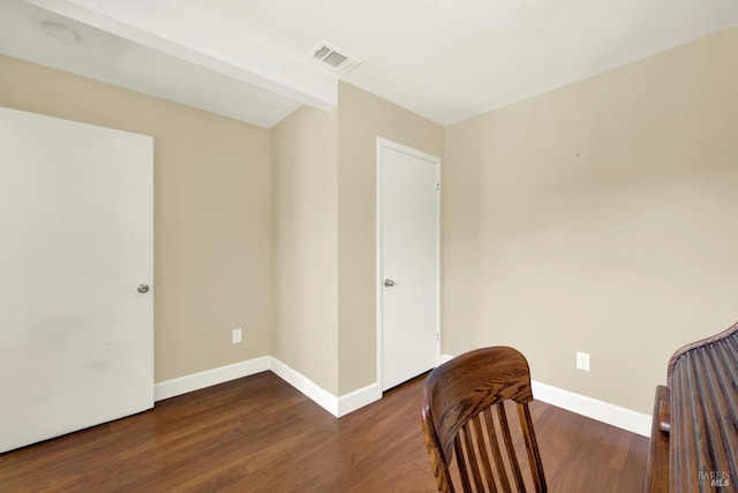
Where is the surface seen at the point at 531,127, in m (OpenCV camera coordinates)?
(1.28, -0.94, 2.37)

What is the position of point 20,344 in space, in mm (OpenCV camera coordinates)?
(-2071, 585, 1783)

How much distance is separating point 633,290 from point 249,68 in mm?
2744

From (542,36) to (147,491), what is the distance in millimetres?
3216

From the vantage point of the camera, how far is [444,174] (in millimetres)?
2941

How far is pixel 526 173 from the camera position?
239 cm

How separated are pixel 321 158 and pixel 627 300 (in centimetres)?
231

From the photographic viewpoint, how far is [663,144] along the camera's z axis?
183cm

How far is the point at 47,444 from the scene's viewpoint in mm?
1834

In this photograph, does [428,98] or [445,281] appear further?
[445,281]

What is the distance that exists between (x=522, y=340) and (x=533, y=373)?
260mm

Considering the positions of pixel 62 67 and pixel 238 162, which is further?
pixel 238 162

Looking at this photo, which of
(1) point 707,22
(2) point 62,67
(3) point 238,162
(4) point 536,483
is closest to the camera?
(4) point 536,483

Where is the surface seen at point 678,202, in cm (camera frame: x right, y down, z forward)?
(184, -26, 178)

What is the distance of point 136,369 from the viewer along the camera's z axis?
2146mm

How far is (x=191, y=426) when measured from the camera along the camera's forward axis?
79.4 inches

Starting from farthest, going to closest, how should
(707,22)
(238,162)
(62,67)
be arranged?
1. (238,162)
2. (62,67)
3. (707,22)

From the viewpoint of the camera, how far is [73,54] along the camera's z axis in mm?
1837

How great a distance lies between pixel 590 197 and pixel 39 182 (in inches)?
140

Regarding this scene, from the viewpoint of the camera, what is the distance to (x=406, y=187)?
2604 millimetres

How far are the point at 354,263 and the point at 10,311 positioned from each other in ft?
6.79

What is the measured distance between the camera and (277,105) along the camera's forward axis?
2494 millimetres

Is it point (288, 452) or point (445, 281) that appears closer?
point (288, 452)
